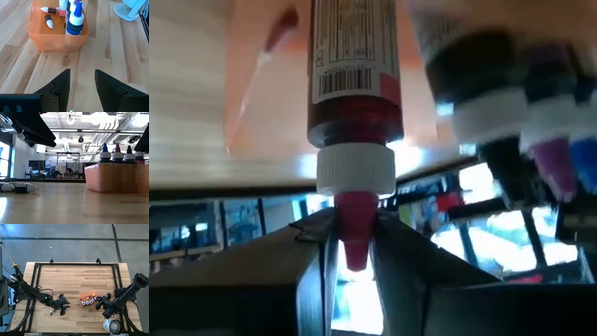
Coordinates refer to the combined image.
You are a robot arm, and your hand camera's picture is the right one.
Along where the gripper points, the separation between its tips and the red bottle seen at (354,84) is 8 mm.
